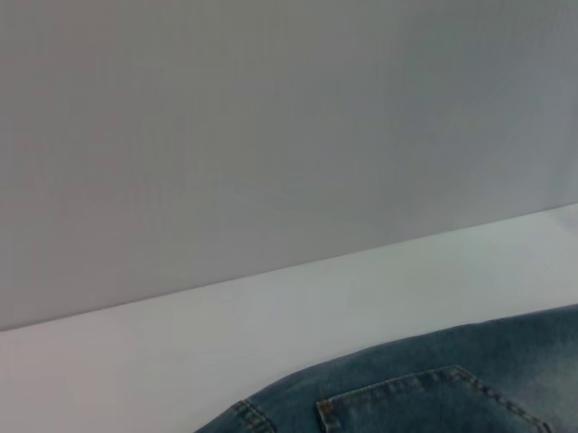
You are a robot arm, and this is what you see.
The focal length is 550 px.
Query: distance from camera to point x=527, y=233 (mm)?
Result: 513 mm
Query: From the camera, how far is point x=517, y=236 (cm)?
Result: 50.7 cm
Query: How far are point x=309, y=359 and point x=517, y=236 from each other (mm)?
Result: 246 mm
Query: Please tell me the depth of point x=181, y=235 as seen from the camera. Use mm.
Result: 407 mm
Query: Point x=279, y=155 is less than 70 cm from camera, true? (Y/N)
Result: Y
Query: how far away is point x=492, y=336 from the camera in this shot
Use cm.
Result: 39.2 cm
